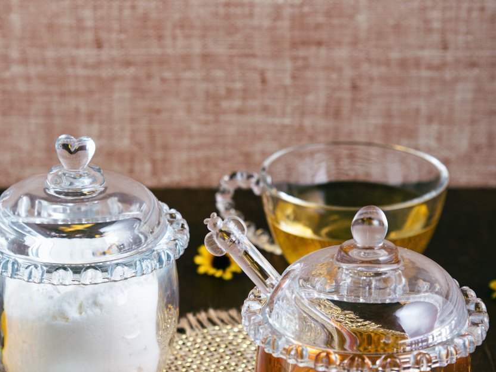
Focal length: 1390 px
Depth-wise, which is further back, the glass teacup or the glass lid with heart finial?
(A) the glass teacup
(B) the glass lid with heart finial
Answer:
(A)
How long is the glass teacup from one end to the other?
(A) 0.124 metres
(B) 0.036 metres
(C) 0.066 metres
(D) 0.019 metres
Answer:
(A)
